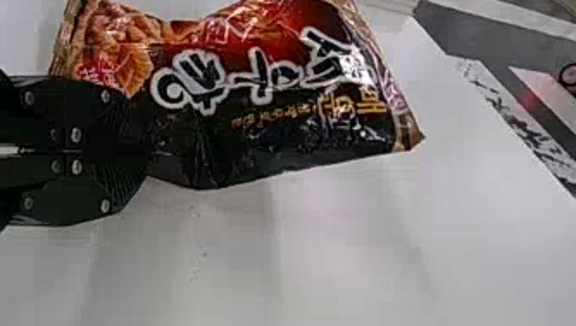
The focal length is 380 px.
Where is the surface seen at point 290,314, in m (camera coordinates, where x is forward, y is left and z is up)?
(0.201, -0.001, -0.080)

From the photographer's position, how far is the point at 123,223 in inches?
7.71

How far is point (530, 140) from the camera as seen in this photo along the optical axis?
2232mm

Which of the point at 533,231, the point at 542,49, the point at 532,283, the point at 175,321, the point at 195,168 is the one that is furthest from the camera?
the point at 542,49

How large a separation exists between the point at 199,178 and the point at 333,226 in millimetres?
95

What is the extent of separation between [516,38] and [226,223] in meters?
4.15

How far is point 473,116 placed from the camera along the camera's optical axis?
434 mm

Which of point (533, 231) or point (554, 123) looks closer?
point (533, 231)

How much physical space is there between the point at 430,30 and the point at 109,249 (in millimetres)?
3053

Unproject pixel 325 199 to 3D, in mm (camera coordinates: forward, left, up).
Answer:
(264, -25, -25)

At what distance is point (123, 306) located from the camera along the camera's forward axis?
0.560ft

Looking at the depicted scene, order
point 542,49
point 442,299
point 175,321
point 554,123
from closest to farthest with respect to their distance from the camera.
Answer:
point 175,321, point 442,299, point 554,123, point 542,49

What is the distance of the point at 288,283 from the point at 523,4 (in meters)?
5.68

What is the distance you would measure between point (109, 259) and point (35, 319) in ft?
0.13

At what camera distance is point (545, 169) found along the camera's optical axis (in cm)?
41.4

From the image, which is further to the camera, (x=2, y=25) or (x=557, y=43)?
(x=557, y=43)

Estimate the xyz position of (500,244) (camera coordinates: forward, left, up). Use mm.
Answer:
(305, -167, -64)

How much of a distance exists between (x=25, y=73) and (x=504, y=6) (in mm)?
5087

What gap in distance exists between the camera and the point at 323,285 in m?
0.22

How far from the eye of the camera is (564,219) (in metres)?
0.36

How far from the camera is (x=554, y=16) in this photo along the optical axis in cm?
490.6

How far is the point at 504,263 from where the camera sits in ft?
0.96

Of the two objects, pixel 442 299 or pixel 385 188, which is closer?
pixel 442 299
